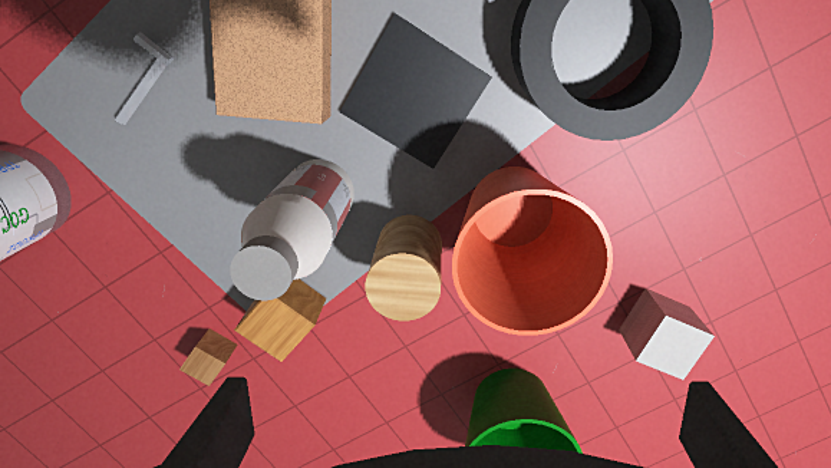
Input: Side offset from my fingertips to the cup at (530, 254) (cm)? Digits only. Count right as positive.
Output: +5.2
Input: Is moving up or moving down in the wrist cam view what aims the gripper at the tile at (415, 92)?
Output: up
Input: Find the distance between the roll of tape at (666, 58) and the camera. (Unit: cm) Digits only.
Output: 33.2
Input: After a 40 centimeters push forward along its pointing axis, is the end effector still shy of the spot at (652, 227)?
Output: No
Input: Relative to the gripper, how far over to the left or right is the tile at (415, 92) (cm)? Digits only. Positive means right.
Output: -2.9
